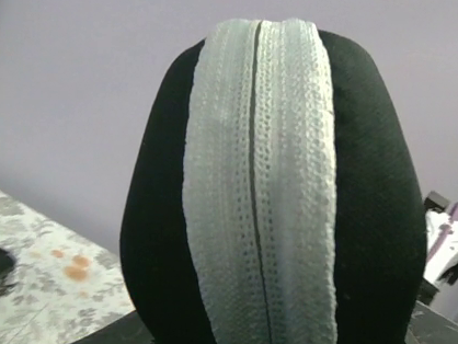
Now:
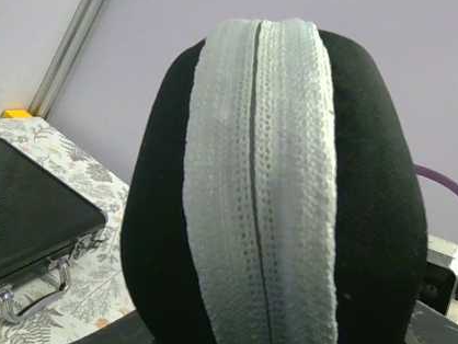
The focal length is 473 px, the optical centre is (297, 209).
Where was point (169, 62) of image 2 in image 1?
[67, 81]
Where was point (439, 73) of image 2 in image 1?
hidden
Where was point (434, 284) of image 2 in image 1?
hidden
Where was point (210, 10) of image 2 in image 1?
[103, 22]
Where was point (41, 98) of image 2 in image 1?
out of view
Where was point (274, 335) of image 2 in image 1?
on the gripper
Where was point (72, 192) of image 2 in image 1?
out of view
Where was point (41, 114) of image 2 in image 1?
out of view
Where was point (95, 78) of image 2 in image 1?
out of view
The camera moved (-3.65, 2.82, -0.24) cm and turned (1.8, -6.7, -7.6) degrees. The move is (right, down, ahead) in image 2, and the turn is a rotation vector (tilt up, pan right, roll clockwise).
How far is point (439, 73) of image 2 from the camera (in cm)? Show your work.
In image 1: hidden, so can't triangulate
Depth ≈ 78.6 cm
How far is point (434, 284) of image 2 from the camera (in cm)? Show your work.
In image 1: hidden, so can't triangulate
Depth ≈ 26.0 cm
